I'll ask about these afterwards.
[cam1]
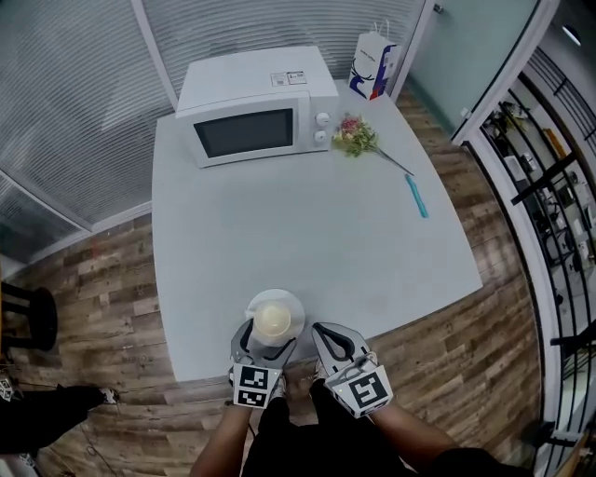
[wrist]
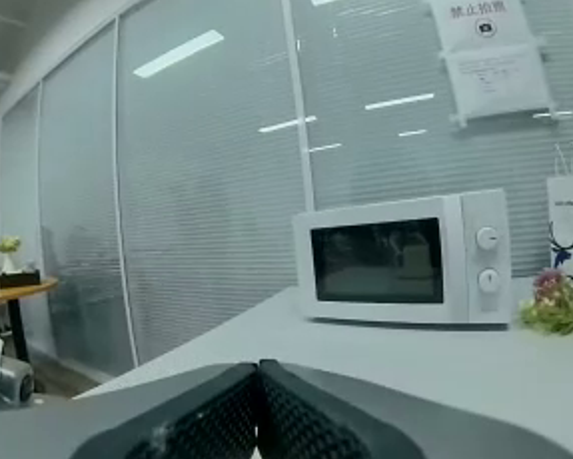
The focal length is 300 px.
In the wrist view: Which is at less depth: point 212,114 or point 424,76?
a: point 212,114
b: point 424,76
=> b
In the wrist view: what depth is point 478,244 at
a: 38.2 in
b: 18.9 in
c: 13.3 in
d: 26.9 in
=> b
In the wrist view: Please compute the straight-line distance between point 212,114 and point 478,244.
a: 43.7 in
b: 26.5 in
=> a
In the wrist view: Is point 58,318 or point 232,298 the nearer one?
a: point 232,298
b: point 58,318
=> a
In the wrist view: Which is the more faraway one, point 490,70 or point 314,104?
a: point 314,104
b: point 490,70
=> a
